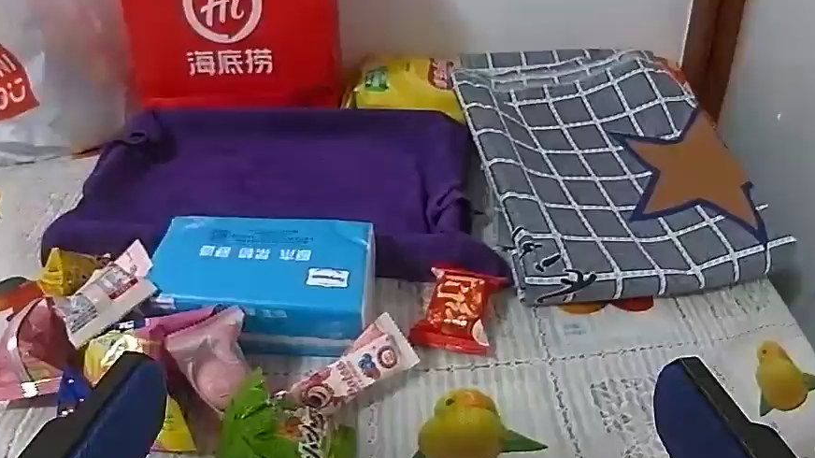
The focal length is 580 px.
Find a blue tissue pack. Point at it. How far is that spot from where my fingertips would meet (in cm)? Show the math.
Where the fingertips would meet: pixel (415, 351), depth ≈ 12.9 cm
Blue tissue pack: pixel (297, 280), depth ≈ 36.0 cm
Ahead = object depth - fingertip depth = 36.0 - 12.9 = 23.1 cm
Right of the fingertips ≈ -7.3 cm
Down from the fingertips ≈ 1.9 cm
Straight-line distance = √(ahead² + right² + down²) = √(23.1² + (-7.3)² + 1.9²) = 24.3 cm
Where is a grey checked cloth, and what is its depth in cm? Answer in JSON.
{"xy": [547, 116], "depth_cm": 59.5}
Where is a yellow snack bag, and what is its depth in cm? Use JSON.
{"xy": [407, 81], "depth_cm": 63.0}
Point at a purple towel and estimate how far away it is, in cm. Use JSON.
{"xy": [391, 170], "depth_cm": 55.6}
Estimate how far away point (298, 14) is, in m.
0.54
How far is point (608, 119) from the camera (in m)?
0.58
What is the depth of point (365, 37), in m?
0.69
